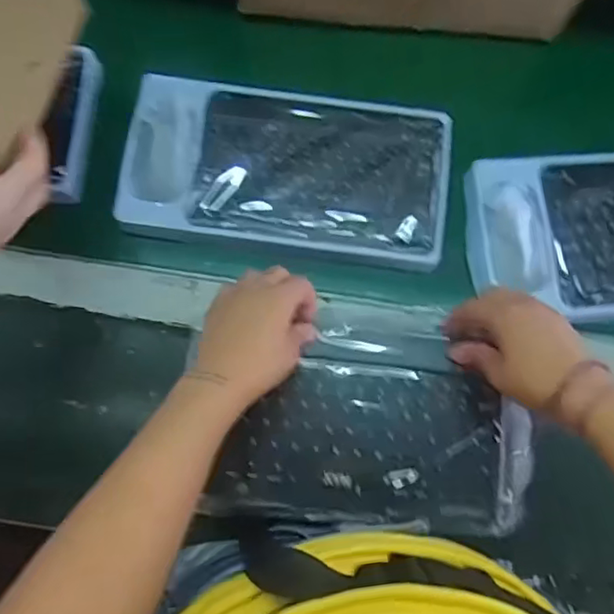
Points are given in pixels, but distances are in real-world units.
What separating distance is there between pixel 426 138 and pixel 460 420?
0.30 metres

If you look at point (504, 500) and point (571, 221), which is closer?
point (504, 500)

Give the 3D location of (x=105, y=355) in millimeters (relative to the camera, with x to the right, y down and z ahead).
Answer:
(-197, 47, 602)

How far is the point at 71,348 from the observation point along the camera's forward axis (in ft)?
1.96

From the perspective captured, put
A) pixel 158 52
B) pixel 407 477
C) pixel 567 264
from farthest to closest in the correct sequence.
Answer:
1. pixel 158 52
2. pixel 567 264
3. pixel 407 477

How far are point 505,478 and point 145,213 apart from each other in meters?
0.41

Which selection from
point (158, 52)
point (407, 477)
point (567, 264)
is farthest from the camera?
point (158, 52)

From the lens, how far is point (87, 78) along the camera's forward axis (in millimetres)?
654

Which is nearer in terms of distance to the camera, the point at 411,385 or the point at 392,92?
the point at 411,385

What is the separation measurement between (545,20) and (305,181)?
1.055ft

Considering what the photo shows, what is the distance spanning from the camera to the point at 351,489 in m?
0.49

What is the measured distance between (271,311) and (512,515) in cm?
25.8

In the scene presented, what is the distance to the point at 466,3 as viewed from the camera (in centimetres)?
64.6

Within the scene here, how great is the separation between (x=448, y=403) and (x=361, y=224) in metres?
0.20

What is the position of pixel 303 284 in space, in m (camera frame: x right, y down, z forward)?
(-0.003, -0.018, 0.495)

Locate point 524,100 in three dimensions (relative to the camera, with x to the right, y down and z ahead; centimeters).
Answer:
(32.1, -30.4, 90.6)

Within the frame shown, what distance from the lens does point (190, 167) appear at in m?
0.63

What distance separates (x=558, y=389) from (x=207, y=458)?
240mm

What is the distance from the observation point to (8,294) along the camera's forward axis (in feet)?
2.01

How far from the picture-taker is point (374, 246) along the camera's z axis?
607 millimetres

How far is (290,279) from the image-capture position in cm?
48.9

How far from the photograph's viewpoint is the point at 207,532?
0.54 meters
